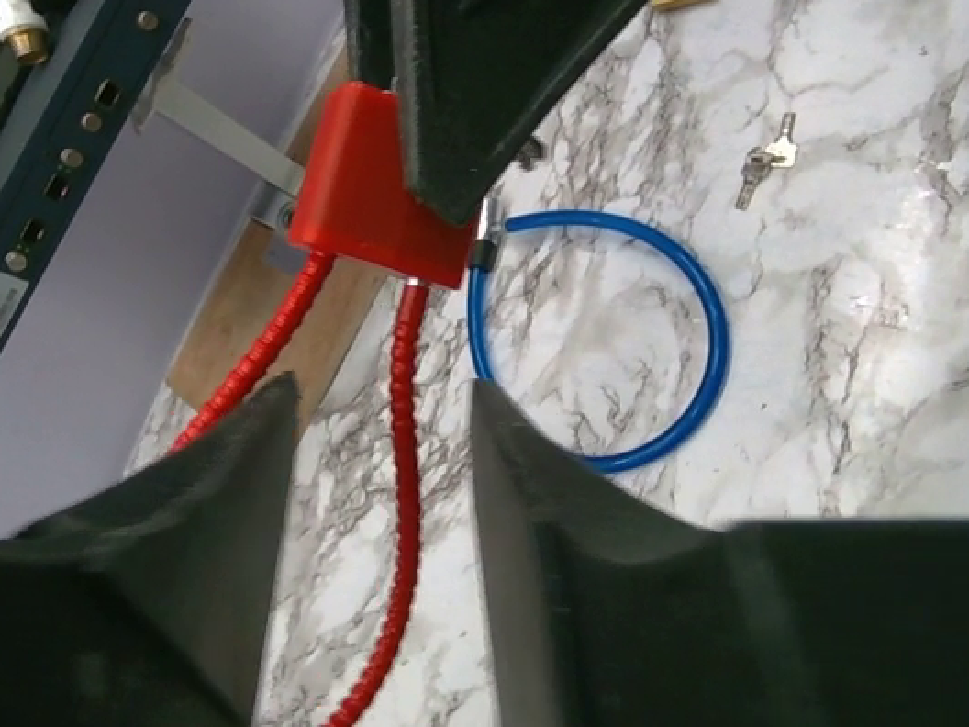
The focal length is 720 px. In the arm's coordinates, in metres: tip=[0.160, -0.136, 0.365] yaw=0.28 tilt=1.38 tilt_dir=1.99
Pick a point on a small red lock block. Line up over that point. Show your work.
Small red lock block: pixel (358, 210)
Where the gripper would land: (772, 560)
Gap right in the image ≈ 0.019 m (as if seen from straight overhead; perspective puts the point's pixel left of the landing spot)
Gap up in the image ≈ 0.022 m
Image right, in the arm's axes = (cos(yaw), sin(yaw)) = (cos(0.28), sin(0.28)) = (0.961, 0.276)
Image up, in the arm's axes = (-sin(yaw), cos(yaw)) = (-0.276, 0.961)
Move = gap right * image right + gap up * image up = 0.019 * (0.961, 0.276) + 0.022 * (-0.276, 0.961) = (0.012, 0.026) m
Target = tip + move = (0.160, -0.136) + (0.012, 0.026) = (0.172, -0.110) m
Length of the move = sqrt(0.012^2 + 0.026^2) = 0.029 m
Lined up before the move (within 0.02 m)? 0.029 >= 0.02, so no
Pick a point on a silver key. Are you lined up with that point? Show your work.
Silver key: pixel (782, 149)
Where the gripper would land: (772, 560)
Gap right in the image ≈ 0.061 m
Gap up in the image ≈ 0.257 m
Image right, in the arm's axes = (cos(yaw), sin(yaw)) = (cos(0.28), sin(0.28)) = (0.961, 0.276)
Image up, in the arm's axes = (-sin(yaw), cos(yaw)) = (-0.276, 0.961)
Move = gap right * image right + gap up * image up = 0.061 * (0.961, 0.276) + 0.257 * (-0.276, 0.961) = (-0.012, 0.264) m
Target = tip + move = (0.160, -0.136) + (-0.012, 0.264) = (0.148, 0.128) m
Length of the move = sqrt((-0.012)^2 + 0.264^2) = 0.264 m
Lined up (within 0.02 m)? 0.264 >= 0.02, so no
